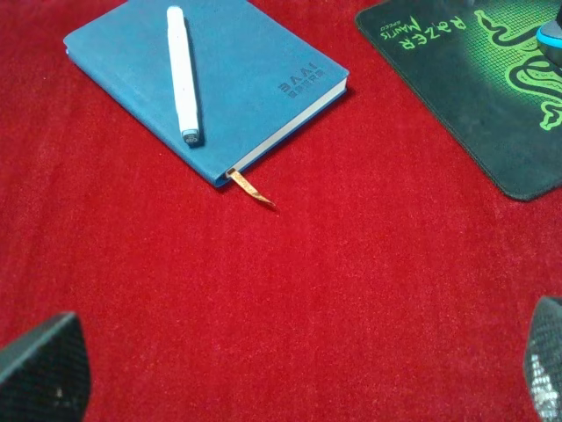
[request] From fingertips to the notebook seen at (264, 81), what's the distance?
[reply] About 35.5 centimetres.
[request] Up-down offset from the TCP line to the pen, per the wrist camera?
[reply] 2.9 centimetres up.
[request] If we only count the gripper's forward direction, how far is the pen from the fingertips?
[reply] About 37.9 centimetres.
[request] How far do the fingertips need to slide left or right to match up with the pen?
[reply] 9.3 centimetres to the left.
